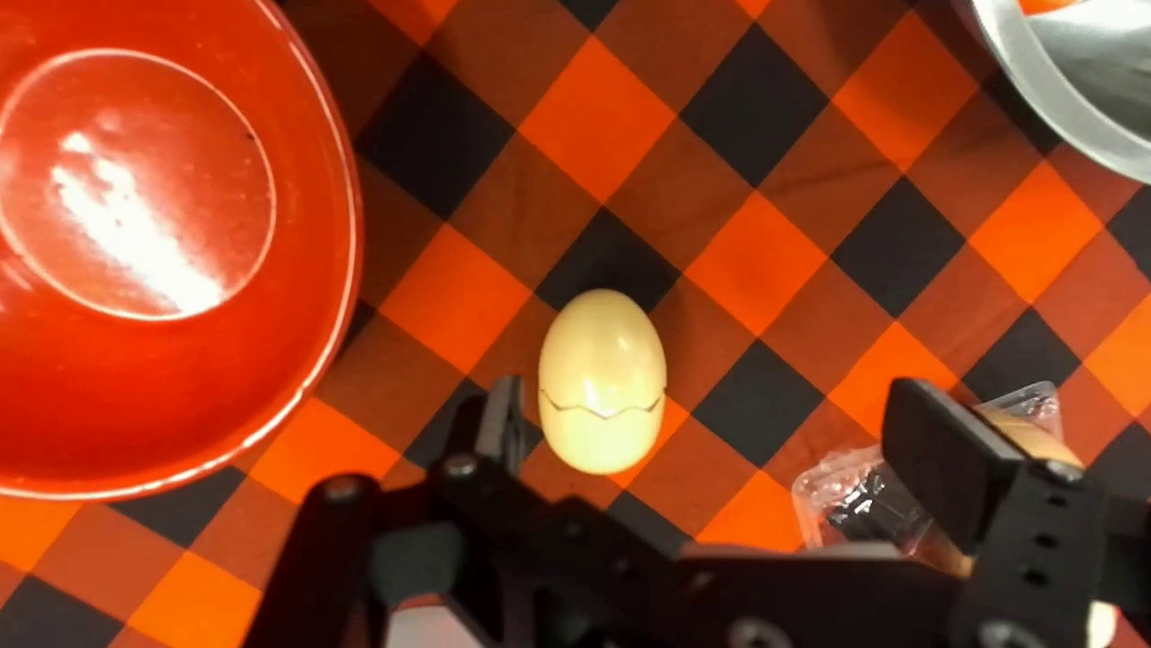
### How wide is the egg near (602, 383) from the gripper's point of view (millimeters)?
I'd say 41 mm.

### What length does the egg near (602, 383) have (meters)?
0.060 m or so.

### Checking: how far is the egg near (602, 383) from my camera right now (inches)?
It's roughly 7.9 in from the lens.

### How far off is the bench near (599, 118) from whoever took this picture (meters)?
Close to 0.225 m.

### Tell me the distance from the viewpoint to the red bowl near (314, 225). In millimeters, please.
Roughly 201 mm from the viewpoint.

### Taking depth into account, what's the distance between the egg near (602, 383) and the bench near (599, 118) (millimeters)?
~92 mm

